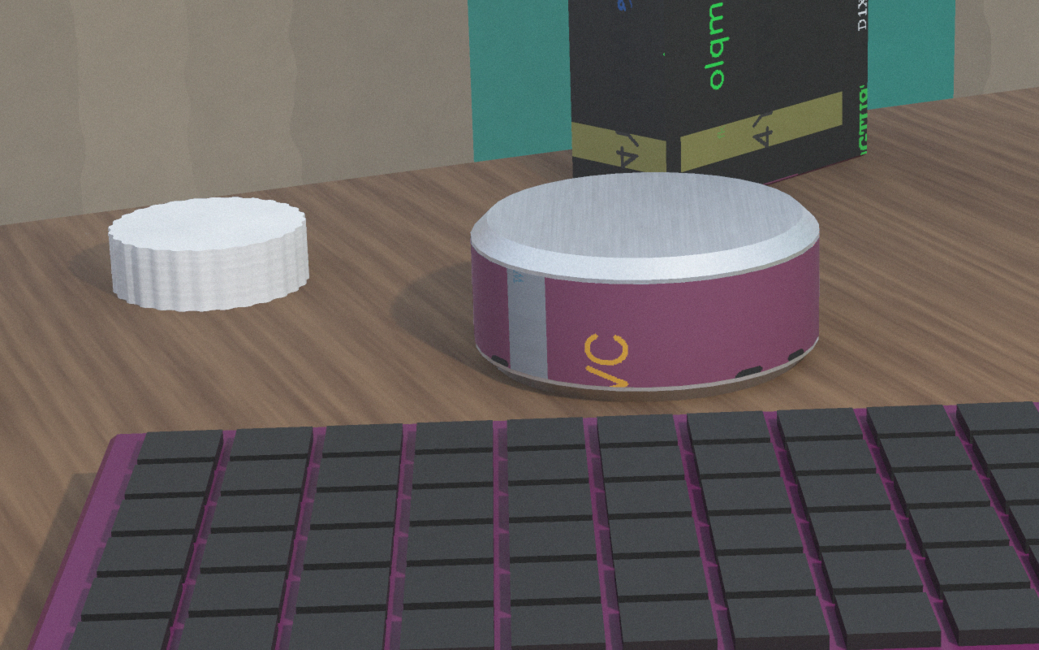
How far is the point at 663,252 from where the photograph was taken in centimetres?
58.9

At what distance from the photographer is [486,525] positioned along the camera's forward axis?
48.4 centimetres

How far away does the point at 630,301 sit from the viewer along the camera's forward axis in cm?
58.4

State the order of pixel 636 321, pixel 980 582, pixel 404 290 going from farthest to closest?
pixel 404 290 → pixel 636 321 → pixel 980 582

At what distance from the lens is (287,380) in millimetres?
618

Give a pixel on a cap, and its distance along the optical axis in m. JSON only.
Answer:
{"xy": [209, 253], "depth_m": 0.669}

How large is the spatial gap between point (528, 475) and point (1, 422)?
0.499 feet

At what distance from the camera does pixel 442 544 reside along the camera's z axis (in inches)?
18.71

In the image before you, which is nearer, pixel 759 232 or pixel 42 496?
pixel 42 496

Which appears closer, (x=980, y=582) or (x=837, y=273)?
(x=980, y=582)

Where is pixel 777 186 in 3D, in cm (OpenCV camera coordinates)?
(7.8, -4.2, 77.4)

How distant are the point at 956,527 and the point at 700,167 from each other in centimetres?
28.9

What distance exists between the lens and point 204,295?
2.204 ft

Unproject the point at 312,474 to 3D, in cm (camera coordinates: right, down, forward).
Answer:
(-4.2, 3.1, 52.0)

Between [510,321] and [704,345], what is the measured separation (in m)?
0.047

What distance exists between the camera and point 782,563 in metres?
0.462

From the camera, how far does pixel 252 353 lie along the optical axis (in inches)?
25.17

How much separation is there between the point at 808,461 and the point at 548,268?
0.104m
